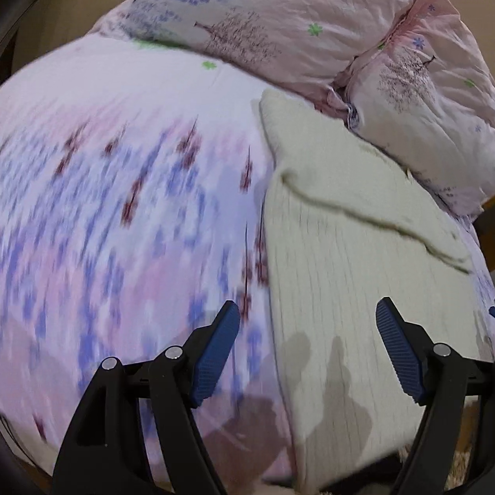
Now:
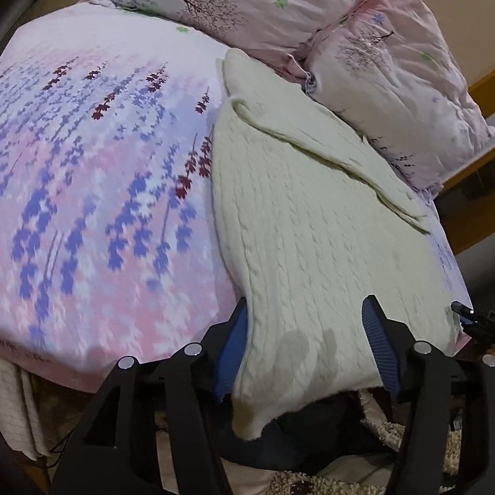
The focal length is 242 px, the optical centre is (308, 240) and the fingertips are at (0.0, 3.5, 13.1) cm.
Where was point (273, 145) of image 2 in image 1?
[327, 222]
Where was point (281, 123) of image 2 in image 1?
[332, 189]
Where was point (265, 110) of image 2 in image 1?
[315, 174]
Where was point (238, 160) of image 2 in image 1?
[294, 258]
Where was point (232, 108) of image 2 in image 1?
[281, 184]
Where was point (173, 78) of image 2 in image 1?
[207, 142]
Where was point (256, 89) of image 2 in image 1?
[303, 147]
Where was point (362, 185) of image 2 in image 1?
[413, 243]
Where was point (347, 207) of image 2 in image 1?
[400, 278]
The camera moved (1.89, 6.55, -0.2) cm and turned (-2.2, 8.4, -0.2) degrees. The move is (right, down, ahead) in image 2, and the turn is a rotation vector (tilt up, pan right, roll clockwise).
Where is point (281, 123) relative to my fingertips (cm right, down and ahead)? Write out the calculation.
Same point in image 1: (332, 189)
Lens distortion: too large to triangulate
Depth ~ 24.1 cm
Right of the camera ~ -3.0 cm
Down from the camera ~ -12.7 cm
From the fingertips = (right, down, depth) - fingertips = (-3.0, -12.7, 24.1) - (0.0, 3.5, 13.1) = (-3.0, -16.2, 11.0) cm
Between the fingers? no
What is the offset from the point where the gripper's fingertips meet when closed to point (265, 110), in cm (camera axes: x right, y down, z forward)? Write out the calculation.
Same point in image 1: (315, 174)
Lens distortion: too large to triangulate
Depth ~ 23.6 cm
Right of the camera ~ -4.7 cm
Down from the camera ~ -14.4 cm
From the fingertips = (right, down, depth) - fingertips = (-4.7, -14.4, 23.6) - (0.0, 3.5, 13.1) = (-4.7, -17.9, 10.5) cm
Between the fingers? no
